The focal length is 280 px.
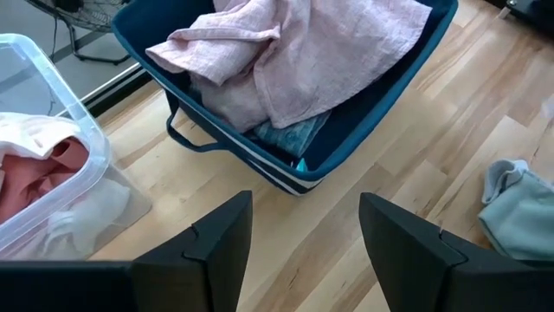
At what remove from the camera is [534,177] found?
33.8cm

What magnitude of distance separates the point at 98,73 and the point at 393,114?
1611 millimetres

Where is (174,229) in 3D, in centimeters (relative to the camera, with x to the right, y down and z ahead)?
(-12.4, 8.4, 33.1)

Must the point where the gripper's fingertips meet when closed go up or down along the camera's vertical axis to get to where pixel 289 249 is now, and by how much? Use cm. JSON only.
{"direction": "down", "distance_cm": 8.6}

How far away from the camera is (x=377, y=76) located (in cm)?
32.2

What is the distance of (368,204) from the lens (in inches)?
3.66

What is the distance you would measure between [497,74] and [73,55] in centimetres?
189.4

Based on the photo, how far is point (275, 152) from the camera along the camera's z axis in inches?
13.25

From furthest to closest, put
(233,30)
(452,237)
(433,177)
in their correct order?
(433,177), (233,30), (452,237)

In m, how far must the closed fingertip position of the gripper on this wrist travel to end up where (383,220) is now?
0.04

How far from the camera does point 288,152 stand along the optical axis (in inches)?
12.92

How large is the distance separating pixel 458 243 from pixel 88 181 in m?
0.23

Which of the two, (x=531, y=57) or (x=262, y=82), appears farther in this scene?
(x=531, y=57)

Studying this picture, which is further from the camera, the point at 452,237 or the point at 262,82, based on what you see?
the point at 262,82

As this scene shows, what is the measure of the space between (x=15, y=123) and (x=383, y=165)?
0.39 metres

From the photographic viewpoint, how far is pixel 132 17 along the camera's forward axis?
30.2 cm

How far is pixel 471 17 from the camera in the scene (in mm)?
486

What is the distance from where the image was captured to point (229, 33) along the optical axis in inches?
10.25

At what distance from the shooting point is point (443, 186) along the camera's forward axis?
1.171ft

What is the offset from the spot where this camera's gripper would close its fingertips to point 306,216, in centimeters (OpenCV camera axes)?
(2.4, 5.1, 23.0)

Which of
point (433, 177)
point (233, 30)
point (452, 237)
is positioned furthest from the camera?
point (433, 177)

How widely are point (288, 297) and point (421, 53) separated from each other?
304 millimetres

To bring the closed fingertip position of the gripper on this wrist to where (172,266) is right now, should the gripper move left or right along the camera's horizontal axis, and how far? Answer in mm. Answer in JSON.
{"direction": "left", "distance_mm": 28}

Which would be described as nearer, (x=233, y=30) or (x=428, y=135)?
(x=233, y=30)

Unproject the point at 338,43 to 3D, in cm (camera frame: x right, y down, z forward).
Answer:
(7.0, -13.3, 32.5)

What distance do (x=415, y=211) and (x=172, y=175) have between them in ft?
1.01

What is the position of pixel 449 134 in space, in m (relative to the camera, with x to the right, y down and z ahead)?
(0.239, -0.033, 0.389)
